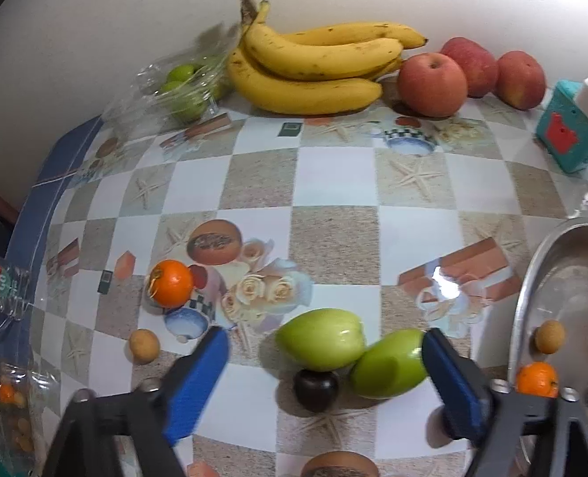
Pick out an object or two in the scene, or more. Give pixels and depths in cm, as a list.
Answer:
- tangerine (170, 283): 18.2 cm
- small tan fruit (144, 346): 17.4 cm
- dark plum (317, 389): 14.0 cm

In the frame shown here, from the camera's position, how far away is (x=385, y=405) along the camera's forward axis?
0.477 ft

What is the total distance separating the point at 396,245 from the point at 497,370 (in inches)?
4.82

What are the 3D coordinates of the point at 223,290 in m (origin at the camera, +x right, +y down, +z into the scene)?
(-0.054, 0.039, 0.201)

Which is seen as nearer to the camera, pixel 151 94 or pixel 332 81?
pixel 332 81

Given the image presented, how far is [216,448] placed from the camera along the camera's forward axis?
150 millimetres

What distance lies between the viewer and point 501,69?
0.684ft

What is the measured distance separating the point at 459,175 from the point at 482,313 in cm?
12.0

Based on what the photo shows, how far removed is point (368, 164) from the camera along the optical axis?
0.724 feet

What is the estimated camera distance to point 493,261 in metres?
0.167

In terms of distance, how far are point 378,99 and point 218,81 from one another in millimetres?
182

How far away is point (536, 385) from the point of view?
0.330ft

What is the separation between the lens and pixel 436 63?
0.198 metres

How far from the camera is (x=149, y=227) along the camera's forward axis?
0.243 meters

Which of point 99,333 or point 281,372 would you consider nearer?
point 281,372

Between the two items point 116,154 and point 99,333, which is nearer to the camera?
point 99,333

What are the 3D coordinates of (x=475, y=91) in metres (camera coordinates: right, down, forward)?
(0.206, -0.179, 0.232)

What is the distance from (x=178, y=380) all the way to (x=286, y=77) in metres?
0.277
